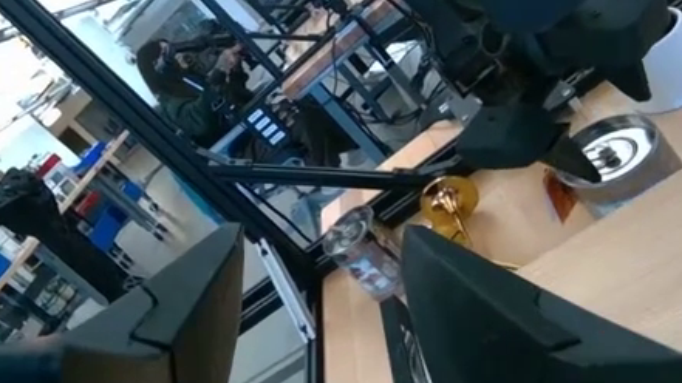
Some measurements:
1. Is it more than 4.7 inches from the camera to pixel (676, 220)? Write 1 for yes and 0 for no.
1
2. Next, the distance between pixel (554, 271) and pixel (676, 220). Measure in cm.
6 centimetres
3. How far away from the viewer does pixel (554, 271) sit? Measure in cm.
29 centimetres
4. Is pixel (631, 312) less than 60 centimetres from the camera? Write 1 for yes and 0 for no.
1
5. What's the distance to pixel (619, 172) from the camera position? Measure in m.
0.41 metres
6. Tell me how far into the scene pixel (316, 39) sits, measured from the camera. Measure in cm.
196 centimetres
